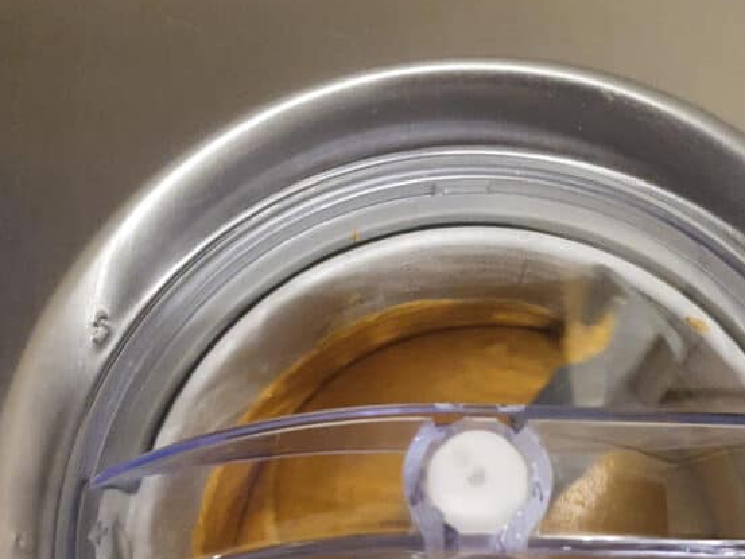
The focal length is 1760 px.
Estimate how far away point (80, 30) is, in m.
0.457
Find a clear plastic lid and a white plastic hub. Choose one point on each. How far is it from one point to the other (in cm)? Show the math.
Clear plastic lid: at (495, 500), depth ≈ 39.3 cm
White plastic hub: at (477, 481), depth ≈ 39.4 cm
Gap across the image ≈ 0.6 cm
Depth gap = 39.4 - 39.3 = 0.1 cm
Total distance = √(gap across the image² + depth gap²) = √(0.6² + 0.1²) = 0.6 cm
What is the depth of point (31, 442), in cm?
42.3
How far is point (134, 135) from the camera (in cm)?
44.6
